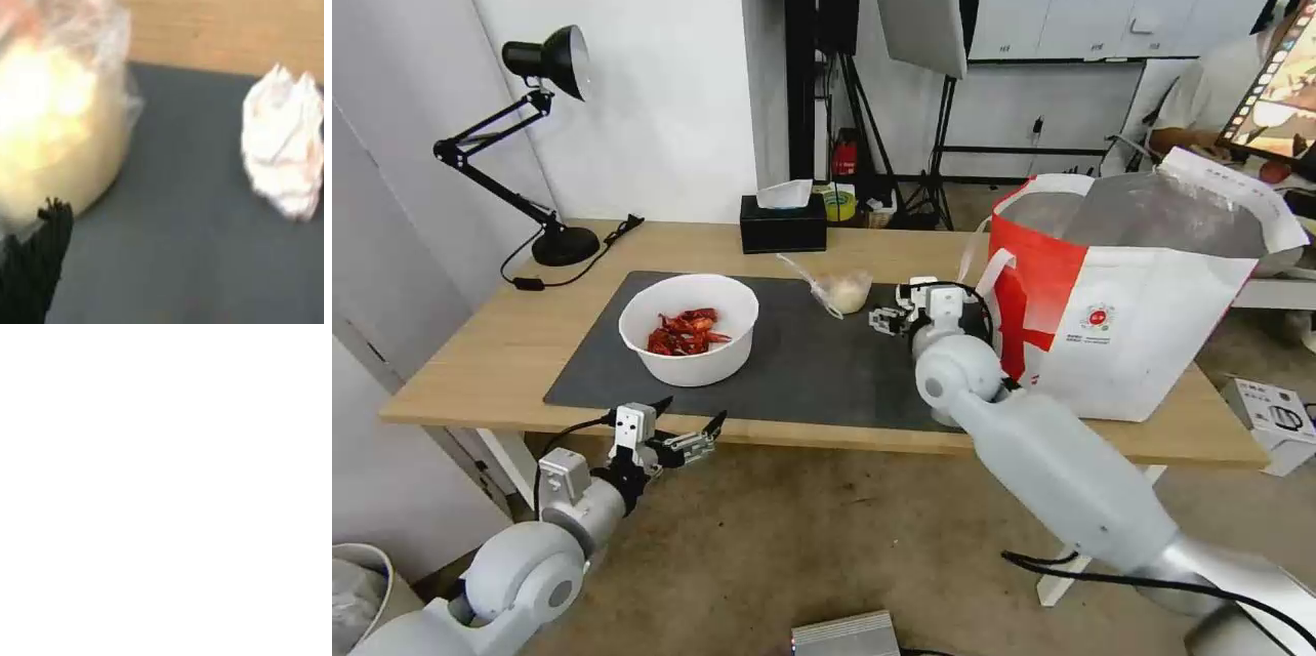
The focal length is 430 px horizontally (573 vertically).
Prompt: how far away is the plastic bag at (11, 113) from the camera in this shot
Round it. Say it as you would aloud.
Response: nineteen centimetres

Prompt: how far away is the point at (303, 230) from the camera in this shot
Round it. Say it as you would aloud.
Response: twenty-one centimetres

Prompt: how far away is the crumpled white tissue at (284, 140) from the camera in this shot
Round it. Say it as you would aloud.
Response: twenty centimetres

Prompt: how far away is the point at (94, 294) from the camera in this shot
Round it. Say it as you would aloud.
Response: nineteen centimetres

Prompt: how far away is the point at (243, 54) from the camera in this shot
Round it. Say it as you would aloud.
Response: thirty-one centimetres

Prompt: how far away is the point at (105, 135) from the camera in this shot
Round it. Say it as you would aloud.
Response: twenty-one centimetres

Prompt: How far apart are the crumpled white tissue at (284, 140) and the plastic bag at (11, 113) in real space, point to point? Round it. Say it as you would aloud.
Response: twelve centimetres

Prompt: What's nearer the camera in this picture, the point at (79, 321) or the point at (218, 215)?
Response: the point at (79, 321)

